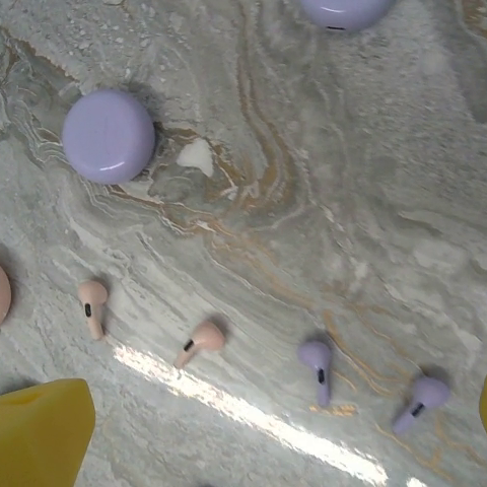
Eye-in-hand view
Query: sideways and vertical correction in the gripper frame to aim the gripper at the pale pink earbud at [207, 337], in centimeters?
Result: Left 3.9 cm, then down 5.6 cm
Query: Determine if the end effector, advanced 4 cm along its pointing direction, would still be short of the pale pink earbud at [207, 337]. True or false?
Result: True
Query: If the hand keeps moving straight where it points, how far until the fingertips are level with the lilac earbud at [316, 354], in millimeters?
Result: ~81 mm
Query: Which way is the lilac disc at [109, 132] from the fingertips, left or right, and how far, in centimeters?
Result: Left 8.9 cm
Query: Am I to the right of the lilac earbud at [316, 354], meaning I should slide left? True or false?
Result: False
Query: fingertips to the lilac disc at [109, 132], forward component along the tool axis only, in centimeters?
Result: ~13.7 cm
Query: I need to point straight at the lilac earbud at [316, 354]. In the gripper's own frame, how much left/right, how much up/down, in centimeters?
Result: Right 1.5 cm, then down 5.8 cm
